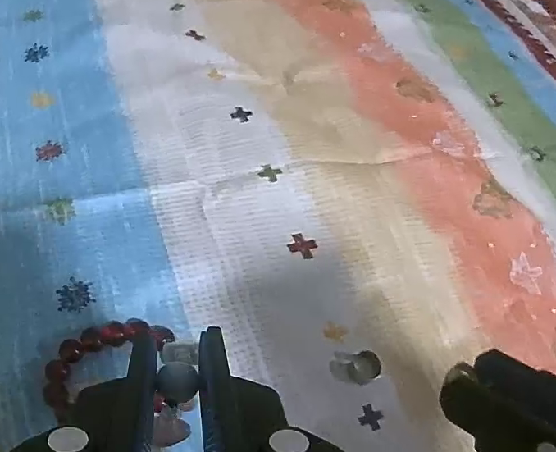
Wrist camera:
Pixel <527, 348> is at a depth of 13.3 inches.
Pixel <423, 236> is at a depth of 14.4 inches.
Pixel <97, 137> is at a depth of 13.3 inches.
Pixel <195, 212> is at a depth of 12.6 inches.
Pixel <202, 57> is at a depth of 16.5 inches.
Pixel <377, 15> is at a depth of 22.0 inches.
